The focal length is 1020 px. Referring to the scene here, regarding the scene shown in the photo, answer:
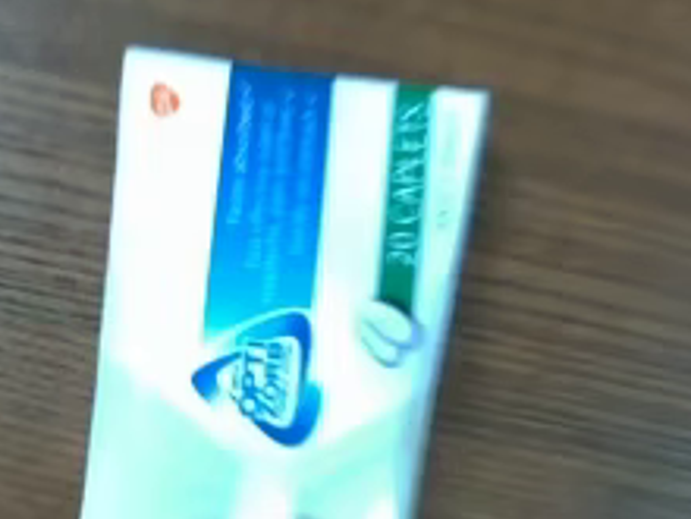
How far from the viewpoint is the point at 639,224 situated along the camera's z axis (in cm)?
17.9

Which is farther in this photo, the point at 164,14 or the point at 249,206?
the point at 164,14

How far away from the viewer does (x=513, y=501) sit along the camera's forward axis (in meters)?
0.17

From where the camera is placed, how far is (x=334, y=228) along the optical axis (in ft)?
0.47

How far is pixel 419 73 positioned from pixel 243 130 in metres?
0.04

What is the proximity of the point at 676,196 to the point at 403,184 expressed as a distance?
0.06 m

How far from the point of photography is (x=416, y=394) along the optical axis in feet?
0.47

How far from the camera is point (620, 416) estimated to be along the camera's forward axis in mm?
177

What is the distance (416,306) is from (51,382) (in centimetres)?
6.1

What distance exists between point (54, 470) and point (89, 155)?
0.05m

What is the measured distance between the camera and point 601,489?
0.579 ft

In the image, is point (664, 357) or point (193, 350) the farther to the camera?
point (664, 357)

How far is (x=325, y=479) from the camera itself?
13.9 centimetres

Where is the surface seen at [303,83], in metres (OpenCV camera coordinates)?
(-0.006, -0.025, 0.144)

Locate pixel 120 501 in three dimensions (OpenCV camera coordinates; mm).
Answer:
(-31, 33, 136)

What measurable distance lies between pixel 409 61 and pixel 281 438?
2.75 inches

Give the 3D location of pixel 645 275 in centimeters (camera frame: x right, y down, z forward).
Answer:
(5.1, 0.3, 17.9)

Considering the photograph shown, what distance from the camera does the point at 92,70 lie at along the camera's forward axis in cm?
16.4

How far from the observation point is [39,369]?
0.528 ft
